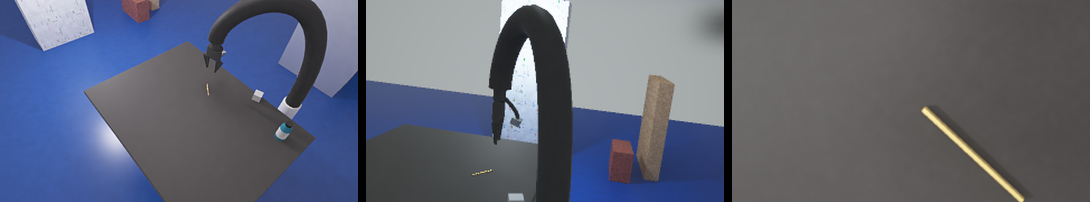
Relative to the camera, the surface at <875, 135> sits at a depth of 7.5in.
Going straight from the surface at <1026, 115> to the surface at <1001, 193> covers 2.0in.
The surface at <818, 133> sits 7.5in from the camera.
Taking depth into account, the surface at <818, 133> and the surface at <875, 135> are 1.3in apart.
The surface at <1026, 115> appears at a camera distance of 7.2in.
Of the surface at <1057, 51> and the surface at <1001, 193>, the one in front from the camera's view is the surface at <1057, 51>.
